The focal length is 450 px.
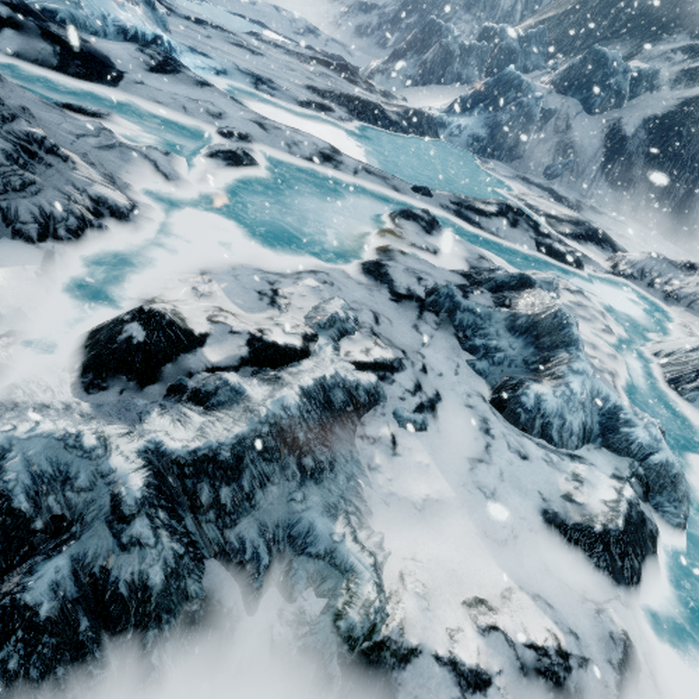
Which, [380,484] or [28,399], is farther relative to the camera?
[380,484]

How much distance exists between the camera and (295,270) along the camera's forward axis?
7227mm

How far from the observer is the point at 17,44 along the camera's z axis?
1003 centimetres

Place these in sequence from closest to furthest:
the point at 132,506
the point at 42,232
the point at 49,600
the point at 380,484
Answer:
the point at 49,600 → the point at 132,506 → the point at 380,484 → the point at 42,232

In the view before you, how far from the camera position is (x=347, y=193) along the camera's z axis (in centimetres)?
1243

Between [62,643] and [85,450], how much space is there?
1094mm

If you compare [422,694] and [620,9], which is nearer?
[422,694]

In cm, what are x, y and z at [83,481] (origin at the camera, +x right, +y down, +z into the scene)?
(-175, 86, 302)

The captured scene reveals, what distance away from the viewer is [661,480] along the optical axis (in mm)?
5953

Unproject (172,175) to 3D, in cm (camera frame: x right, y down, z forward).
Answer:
(-325, -322, 809)

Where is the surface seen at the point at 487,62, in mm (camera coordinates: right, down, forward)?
(14299, -29845, 44425)

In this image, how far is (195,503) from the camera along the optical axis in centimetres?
338

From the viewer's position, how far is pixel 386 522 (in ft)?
13.8

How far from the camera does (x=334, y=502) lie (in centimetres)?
401

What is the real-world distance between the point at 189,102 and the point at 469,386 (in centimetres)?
1094

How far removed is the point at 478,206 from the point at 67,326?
43.7 ft

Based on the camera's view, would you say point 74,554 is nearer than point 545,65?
Yes

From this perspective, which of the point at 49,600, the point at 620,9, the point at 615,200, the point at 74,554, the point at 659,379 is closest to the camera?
the point at 49,600

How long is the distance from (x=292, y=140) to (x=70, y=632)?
506 inches

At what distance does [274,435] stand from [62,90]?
35.7 feet

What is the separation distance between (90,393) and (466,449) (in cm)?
400

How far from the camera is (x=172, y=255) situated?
6430 mm

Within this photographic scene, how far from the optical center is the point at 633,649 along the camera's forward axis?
4156 millimetres
